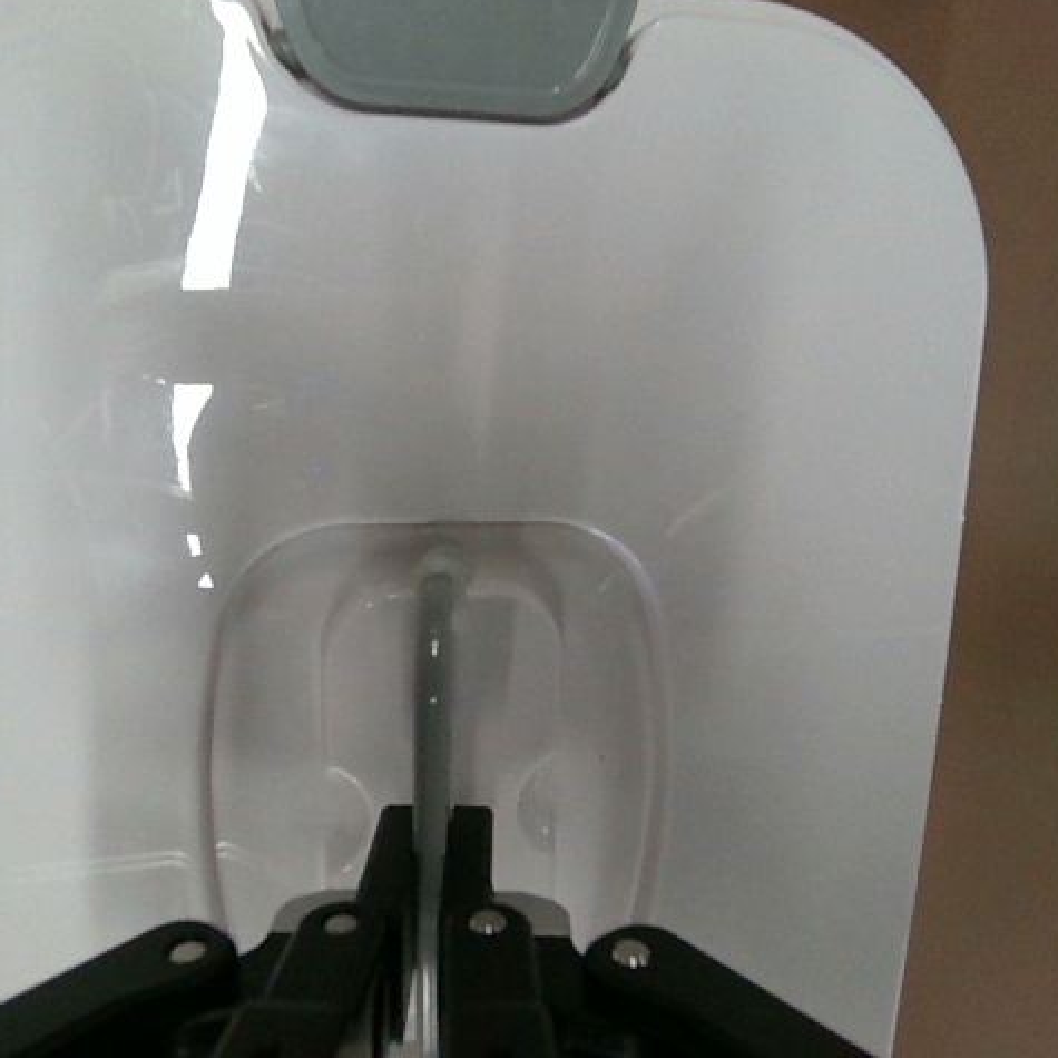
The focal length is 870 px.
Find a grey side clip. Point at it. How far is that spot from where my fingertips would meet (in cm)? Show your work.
Where the fingertips would meet: at (433, 859), depth ≈ 16.4 cm
Grey side clip: at (484, 54), depth ≈ 16.0 cm
Ahead = object depth − fingertip depth = 16.0 − 16.4 = -0.4 cm
Right of the fingertips ≈ 1.0 cm
Down from the fingertips ≈ -15.1 cm
Straight-line distance = √(ahead² + right² + down²) = √((-0.4)² + 1.0² + (-15.1)²) = 15.1 cm
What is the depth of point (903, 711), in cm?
19.8
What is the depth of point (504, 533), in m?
0.186
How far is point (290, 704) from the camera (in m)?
0.183
